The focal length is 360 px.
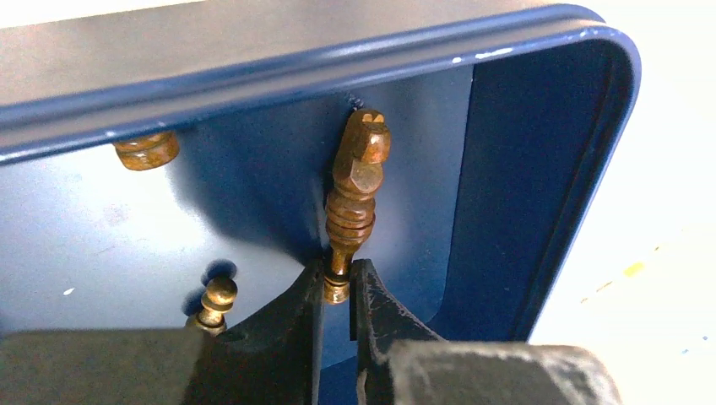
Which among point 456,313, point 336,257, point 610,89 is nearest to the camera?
point 610,89

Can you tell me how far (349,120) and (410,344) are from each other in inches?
3.45

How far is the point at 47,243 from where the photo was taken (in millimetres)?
104

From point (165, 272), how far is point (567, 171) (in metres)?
0.128

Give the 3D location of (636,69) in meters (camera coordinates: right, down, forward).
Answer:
(0.048, -0.024, 0.063)

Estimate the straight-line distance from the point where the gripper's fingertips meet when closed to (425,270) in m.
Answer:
0.051

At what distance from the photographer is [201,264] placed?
0.129m

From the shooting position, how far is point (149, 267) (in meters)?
0.121

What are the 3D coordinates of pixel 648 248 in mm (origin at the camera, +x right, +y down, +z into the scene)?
(188, 28, 237)

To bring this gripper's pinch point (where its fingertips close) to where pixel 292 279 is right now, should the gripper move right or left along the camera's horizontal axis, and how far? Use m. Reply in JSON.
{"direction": "left", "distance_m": 0.022}

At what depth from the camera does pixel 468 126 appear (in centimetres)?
13.0

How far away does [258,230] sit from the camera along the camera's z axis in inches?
5.10

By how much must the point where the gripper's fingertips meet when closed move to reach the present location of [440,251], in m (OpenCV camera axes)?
(0.045, -0.003, 0.028)

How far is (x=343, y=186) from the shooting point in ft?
0.377

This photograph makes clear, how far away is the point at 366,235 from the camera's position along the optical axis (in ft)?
0.420

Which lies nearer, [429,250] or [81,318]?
[81,318]

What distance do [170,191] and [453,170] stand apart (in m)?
0.102

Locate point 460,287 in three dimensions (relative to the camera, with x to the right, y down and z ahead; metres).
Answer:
(0.046, 0.039, 0.174)

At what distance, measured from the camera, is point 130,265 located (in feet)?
0.388

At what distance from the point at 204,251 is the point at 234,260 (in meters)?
0.011

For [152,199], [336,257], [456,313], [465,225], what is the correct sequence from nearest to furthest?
1. [152,199]
2. [336,257]
3. [465,225]
4. [456,313]

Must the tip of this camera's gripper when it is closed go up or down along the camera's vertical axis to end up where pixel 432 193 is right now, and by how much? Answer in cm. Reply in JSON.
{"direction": "up", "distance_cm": 3.0}

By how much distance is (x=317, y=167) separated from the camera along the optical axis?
0.123 metres

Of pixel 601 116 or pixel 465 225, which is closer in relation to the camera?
pixel 601 116

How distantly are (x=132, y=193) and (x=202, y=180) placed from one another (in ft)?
0.063

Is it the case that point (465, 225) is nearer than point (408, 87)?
No

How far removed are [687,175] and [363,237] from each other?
0.785 ft
